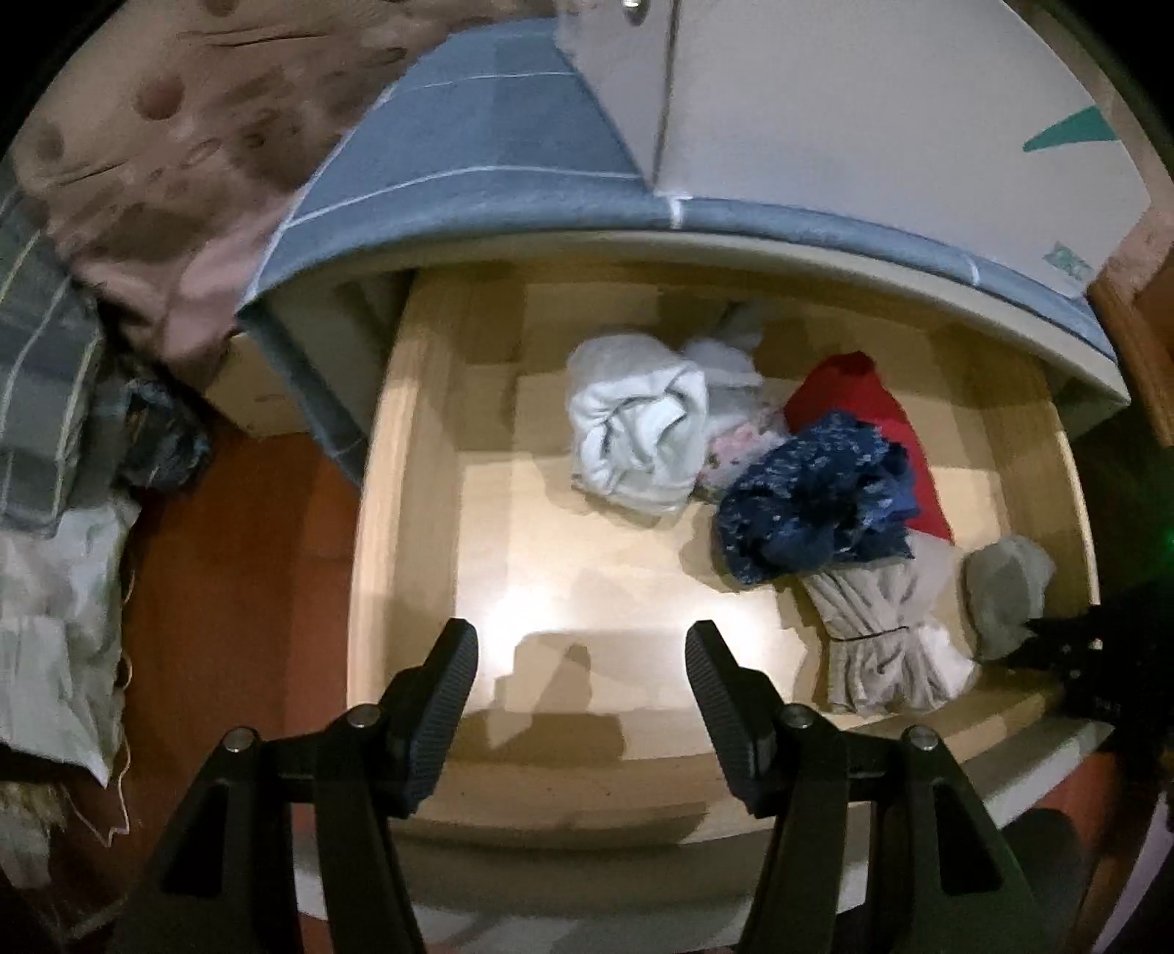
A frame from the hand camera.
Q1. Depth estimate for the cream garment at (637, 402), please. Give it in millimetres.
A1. Around 182 millimetres.

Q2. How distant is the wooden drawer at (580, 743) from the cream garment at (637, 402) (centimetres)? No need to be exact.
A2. Best guess: 16 centimetres.

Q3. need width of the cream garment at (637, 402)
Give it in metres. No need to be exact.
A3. That'd be about 0.06 metres.

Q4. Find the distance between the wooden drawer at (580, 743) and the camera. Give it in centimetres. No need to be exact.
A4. The camera is 20 centimetres from the wooden drawer at (580, 743).

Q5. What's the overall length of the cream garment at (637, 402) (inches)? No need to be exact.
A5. Probably 3 inches.

